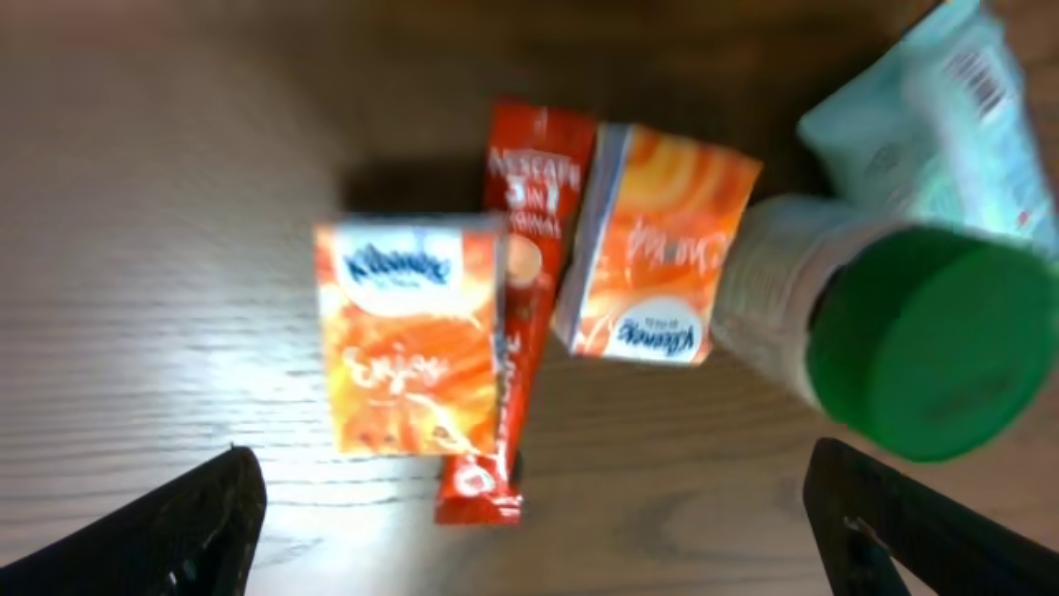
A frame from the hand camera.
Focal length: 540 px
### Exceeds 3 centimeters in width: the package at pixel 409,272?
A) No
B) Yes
B

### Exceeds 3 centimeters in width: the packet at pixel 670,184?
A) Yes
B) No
A

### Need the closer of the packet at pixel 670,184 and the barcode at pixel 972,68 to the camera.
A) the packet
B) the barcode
A

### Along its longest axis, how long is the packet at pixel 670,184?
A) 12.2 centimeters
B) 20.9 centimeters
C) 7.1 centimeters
C

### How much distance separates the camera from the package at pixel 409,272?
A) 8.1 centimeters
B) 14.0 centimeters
B

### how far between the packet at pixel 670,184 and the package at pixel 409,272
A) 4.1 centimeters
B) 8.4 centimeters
B

